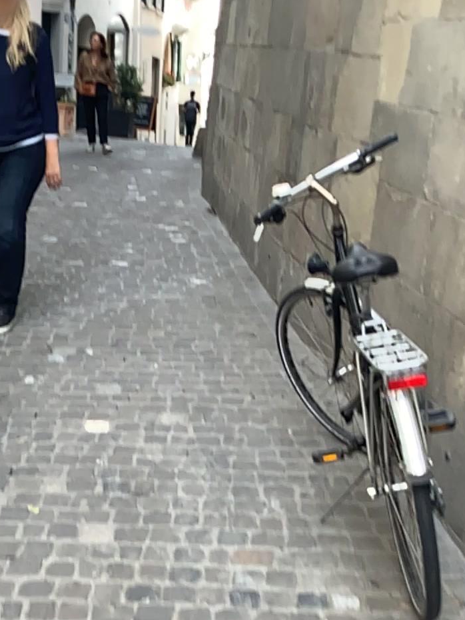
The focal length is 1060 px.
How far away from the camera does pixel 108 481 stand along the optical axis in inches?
139

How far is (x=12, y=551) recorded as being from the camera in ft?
9.99

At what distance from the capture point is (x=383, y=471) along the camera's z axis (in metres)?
3.10

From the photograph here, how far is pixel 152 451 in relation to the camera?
3808 mm

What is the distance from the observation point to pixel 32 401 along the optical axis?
4.26 metres

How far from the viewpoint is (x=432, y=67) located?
3.73 metres

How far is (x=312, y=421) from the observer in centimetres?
412

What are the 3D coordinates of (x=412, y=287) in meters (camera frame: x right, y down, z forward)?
(0.64, -0.08, 3.75)

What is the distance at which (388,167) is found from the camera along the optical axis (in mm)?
4116

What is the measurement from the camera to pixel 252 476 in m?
3.63
